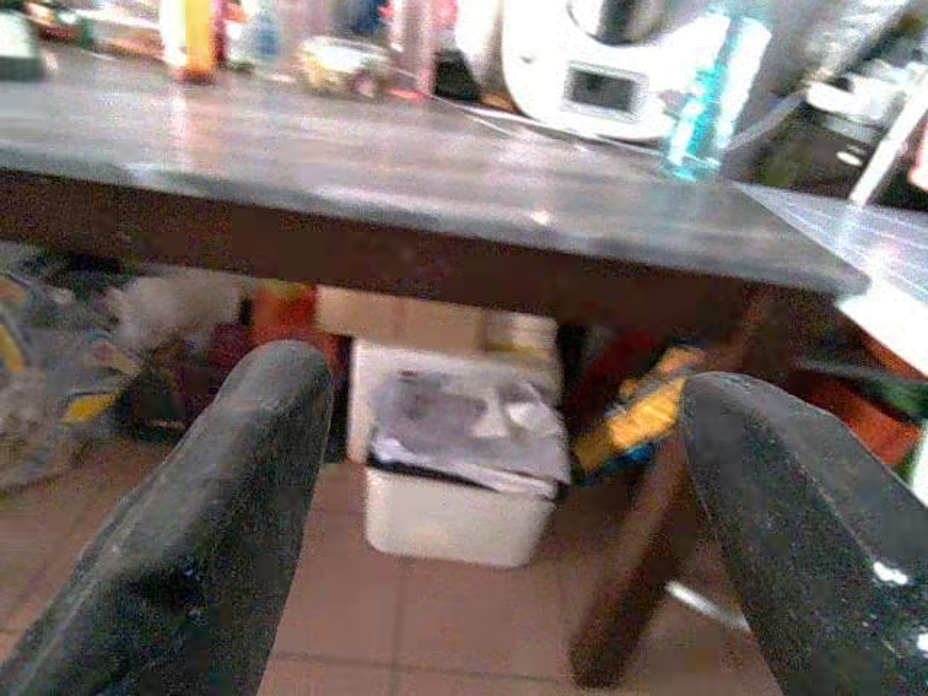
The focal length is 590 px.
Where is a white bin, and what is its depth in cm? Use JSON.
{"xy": [424, 518], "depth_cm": 95.9}
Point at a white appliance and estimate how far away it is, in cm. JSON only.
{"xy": [590, 73], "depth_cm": 80.6}
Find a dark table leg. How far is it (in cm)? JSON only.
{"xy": [780, 322], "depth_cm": 53.5}
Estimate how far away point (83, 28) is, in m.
0.787
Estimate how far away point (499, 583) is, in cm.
100.6
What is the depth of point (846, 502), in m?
0.064
